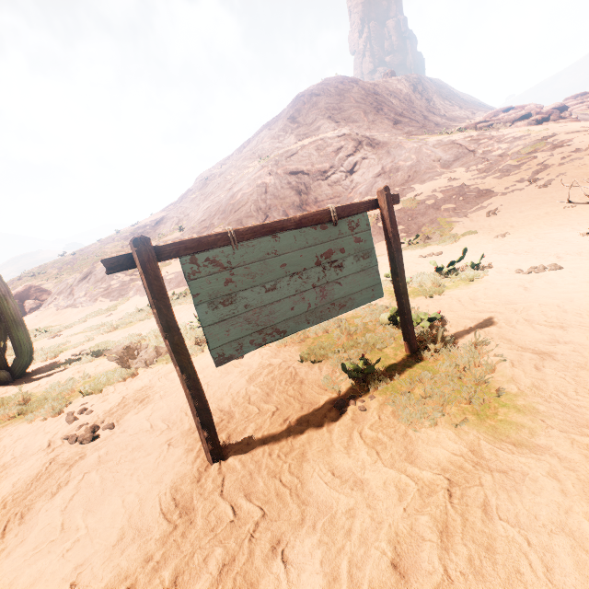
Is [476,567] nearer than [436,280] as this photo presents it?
Yes

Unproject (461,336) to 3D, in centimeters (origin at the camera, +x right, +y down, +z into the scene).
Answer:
(243, 61, 429)

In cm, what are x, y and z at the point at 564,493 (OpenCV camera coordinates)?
(174, 128, 189)

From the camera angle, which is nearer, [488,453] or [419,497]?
[419,497]

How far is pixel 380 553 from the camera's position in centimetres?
179

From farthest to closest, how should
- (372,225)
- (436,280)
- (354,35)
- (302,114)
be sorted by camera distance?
(354,35), (302,114), (372,225), (436,280)

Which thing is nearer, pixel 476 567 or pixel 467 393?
pixel 476 567

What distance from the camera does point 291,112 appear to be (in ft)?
132

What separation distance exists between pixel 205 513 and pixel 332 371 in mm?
2308

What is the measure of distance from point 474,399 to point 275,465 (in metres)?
1.99

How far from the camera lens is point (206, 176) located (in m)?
46.2

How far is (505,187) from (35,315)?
3504 cm

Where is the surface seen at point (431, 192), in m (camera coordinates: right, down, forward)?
(8.38, -6.24, 18.06)

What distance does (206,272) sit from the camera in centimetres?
286

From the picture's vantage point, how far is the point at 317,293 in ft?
11.4

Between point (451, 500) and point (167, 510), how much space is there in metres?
2.22

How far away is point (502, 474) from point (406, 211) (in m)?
17.5

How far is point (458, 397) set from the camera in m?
2.85

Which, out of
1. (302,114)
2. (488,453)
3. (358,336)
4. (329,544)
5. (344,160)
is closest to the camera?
(329,544)

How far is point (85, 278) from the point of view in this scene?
27016mm

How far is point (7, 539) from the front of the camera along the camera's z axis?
7.95ft

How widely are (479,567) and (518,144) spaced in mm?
24698

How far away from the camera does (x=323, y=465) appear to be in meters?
2.58
